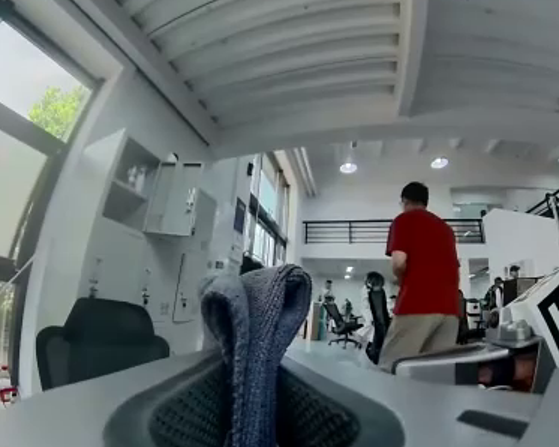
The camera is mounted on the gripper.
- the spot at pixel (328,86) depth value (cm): 191
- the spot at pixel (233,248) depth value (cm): 295
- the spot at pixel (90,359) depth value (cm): 59
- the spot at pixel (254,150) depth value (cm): 243
